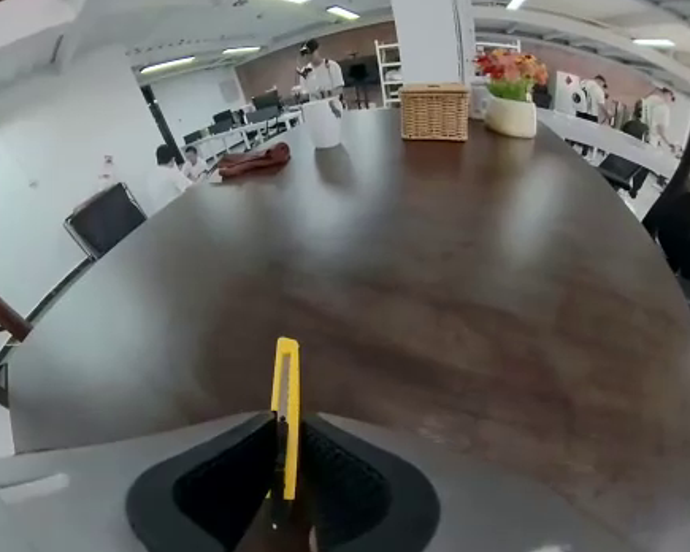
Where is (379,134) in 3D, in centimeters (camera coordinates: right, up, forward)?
(8.0, 29.3, 47.4)

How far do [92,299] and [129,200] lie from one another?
2.99m

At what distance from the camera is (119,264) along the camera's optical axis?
254 mm

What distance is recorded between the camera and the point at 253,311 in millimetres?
153

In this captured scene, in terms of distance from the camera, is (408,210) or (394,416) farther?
(408,210)

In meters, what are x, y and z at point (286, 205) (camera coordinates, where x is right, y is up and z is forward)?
(-0.066, 0.083, 0.270)

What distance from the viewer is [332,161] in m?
0.37

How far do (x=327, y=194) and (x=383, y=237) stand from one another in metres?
0.12

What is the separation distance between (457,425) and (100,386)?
0.24m

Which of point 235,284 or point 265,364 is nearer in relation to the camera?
point 265,364

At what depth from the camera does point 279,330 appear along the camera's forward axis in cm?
13.8

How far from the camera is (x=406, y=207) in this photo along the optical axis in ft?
0.75

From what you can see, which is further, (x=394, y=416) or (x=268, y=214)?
(x=268, y=214)

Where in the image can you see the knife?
(286, 413)

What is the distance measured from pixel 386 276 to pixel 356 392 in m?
0.08

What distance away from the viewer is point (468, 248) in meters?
0.17

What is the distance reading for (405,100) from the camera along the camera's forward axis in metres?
0.39

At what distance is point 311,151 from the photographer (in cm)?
43.5
